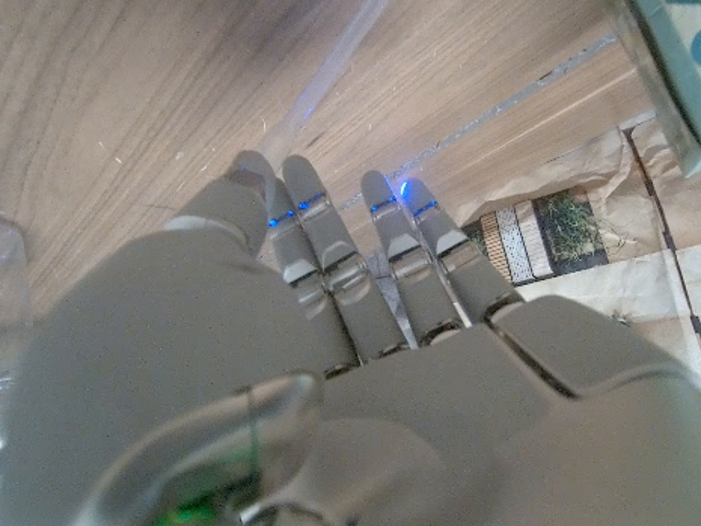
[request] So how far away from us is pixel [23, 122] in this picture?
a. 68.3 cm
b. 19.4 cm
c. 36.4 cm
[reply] b
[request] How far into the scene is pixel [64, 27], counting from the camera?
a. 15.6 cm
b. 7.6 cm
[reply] a
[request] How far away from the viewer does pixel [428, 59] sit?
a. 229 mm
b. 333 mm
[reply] a
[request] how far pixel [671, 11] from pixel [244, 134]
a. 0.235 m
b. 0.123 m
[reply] a
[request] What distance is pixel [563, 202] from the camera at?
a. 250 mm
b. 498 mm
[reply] b
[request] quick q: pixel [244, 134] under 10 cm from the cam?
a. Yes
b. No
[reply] b
